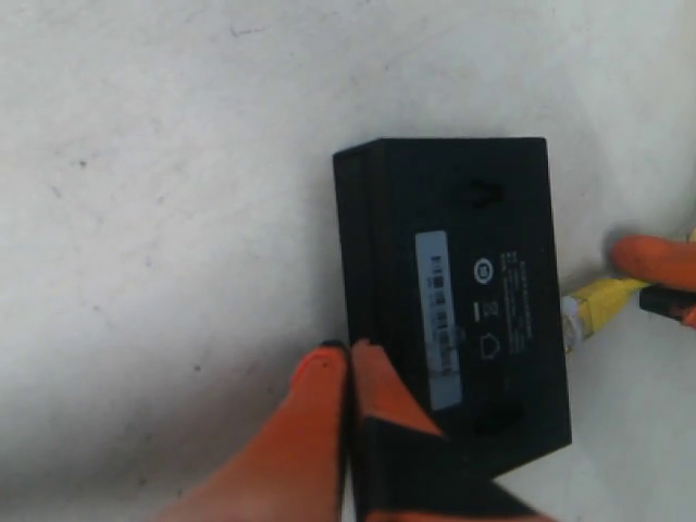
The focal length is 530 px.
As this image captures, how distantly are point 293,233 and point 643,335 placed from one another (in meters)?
0.15

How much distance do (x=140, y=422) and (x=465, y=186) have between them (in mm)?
88

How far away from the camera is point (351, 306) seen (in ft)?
0.43

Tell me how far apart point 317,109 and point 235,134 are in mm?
22

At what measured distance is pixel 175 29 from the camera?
0.373 feet

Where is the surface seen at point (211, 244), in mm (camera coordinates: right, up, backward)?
(-29, -2, -117)

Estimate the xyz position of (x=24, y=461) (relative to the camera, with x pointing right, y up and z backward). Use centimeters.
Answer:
(-5.9, -4.1, -9.8)

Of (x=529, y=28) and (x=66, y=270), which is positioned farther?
(x=529, y=28)

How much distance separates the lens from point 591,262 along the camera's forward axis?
187 millimetres

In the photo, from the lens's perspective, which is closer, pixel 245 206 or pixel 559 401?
pixel 245 206

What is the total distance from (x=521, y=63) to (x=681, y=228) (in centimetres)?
10.6

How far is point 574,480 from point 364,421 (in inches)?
5.14

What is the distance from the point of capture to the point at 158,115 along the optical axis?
112 mm

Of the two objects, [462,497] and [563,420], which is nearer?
[462,497]

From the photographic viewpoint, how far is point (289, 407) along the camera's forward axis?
0.09 m

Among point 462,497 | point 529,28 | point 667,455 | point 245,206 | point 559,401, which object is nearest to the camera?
point 462,497

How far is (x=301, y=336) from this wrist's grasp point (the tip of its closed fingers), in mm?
17

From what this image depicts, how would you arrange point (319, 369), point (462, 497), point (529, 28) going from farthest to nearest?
point (529, 28)
point (319, 369)
point (462, 497)

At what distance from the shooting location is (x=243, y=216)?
0.12 m

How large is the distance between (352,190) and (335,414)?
0.188 feet

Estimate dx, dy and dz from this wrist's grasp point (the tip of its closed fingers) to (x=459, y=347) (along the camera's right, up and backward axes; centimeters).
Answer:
(2.5, 0.6, -0.6)

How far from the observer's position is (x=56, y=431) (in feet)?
0.33

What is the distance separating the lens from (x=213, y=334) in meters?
0.12

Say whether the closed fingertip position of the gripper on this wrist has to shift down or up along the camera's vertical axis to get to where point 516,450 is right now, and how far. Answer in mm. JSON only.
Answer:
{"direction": "down", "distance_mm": 21}

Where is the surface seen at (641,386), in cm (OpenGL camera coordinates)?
(11.0, -5.6, -20.2)

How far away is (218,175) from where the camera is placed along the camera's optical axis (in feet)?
0.39

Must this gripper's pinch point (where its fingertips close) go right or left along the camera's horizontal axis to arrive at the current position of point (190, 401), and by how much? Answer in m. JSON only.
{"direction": "left", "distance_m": 0.035}
